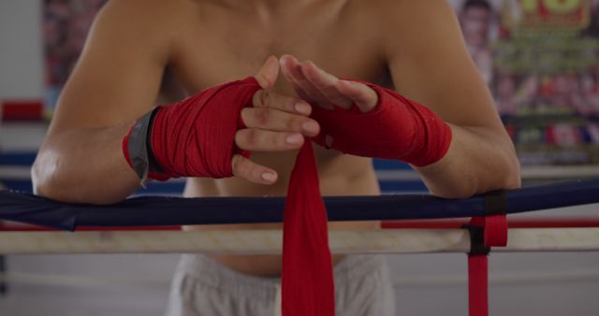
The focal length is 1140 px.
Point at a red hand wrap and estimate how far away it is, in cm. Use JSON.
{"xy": [386, 130], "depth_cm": 129.3}
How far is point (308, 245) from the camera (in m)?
1.343
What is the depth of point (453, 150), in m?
1.424
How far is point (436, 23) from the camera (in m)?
1.686
